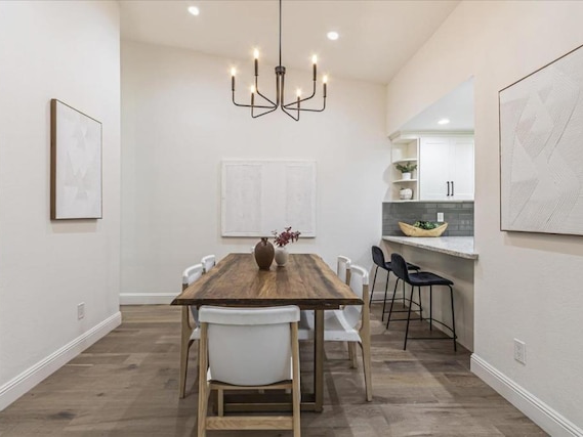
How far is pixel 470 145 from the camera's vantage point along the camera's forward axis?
4.54 meters

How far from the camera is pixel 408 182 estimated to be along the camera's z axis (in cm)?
487

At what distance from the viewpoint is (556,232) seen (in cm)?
189

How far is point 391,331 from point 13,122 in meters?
3.61

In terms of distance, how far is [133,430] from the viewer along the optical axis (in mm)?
2009

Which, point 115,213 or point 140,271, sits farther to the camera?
point 140,271

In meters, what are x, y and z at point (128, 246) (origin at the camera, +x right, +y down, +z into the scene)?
(-2.13, 0.36, 4.78)

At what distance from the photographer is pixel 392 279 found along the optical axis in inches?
197

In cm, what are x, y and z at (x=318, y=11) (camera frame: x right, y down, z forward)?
(25, -194, 342)

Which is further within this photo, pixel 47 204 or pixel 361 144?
pixel 361 144

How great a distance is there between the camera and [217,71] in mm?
4845

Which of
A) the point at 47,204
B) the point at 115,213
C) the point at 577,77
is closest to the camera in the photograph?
the point at 577,77

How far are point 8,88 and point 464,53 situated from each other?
3.25m

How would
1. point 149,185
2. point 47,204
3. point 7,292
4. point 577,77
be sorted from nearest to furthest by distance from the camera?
1. point 577,77
2. point 7,292
3. point 47,204
4. point 149,185

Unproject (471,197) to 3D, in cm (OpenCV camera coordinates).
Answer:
(220, -26, 447)

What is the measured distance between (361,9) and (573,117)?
7.14 ft

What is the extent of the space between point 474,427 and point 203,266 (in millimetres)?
2057

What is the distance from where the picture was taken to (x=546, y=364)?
201 centimetres

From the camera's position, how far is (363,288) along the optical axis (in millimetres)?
2292

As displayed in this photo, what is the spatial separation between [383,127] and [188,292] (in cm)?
394

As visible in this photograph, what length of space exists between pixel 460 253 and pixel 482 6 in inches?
71.4

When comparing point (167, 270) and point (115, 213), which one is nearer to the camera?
point (115, 213)

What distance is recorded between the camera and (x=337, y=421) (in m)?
2.10
